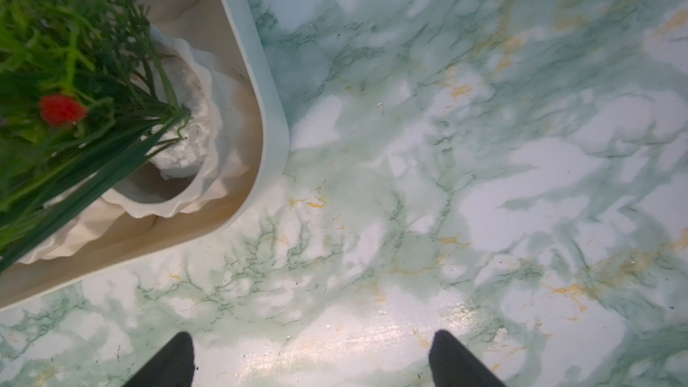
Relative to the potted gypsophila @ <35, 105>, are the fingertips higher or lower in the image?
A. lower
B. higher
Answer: A. lower
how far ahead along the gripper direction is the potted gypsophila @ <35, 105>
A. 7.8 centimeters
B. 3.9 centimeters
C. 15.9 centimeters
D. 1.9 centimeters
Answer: D. 1.9 centimeters
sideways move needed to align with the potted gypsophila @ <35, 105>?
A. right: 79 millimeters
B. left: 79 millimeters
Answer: B. left: 79 millimeters
